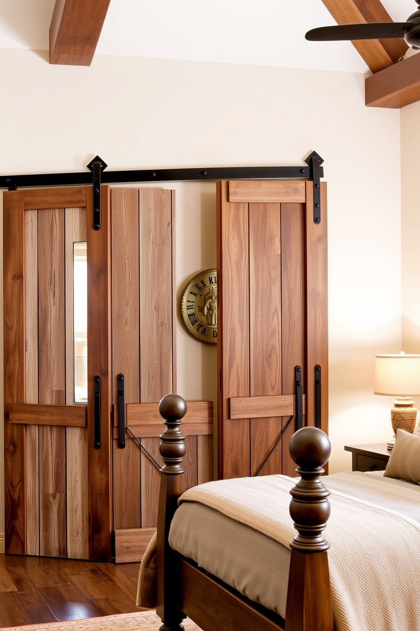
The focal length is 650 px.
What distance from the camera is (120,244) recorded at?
4062mm

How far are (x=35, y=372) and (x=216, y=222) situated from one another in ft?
4.90

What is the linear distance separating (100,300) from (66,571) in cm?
159

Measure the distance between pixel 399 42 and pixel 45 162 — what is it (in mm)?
2462

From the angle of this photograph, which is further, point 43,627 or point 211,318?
point 211,318

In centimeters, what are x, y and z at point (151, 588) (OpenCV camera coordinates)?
(-25, 114, 272)

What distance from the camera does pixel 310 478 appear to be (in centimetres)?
171

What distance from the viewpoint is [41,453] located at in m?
4.05

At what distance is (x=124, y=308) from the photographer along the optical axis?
406 centimetres

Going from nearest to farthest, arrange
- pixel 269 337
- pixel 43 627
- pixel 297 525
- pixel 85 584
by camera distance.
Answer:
1. pixel 297 525
2. pixel 43 627
3. pixel 85 584
4. pixel 269 337

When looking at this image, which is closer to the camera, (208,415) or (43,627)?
(43,627)

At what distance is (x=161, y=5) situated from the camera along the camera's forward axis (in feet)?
13.2

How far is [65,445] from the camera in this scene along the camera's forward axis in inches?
159

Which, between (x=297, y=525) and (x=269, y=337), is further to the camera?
(x=269, y=337)

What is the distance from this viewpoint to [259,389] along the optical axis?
4125 mm

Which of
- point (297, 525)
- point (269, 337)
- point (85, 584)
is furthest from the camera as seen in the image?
point (269, 337)

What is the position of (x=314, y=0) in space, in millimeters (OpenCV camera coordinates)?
(664, -1992, 4129)

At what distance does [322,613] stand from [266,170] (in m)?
3.10

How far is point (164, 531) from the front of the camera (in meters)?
2.68

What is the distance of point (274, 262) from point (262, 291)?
0.20 metres

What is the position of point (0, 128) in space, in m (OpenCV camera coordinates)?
(-1.31, -1.17, 4.09)

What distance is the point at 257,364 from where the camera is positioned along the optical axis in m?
4.12

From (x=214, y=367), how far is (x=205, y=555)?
2009mm
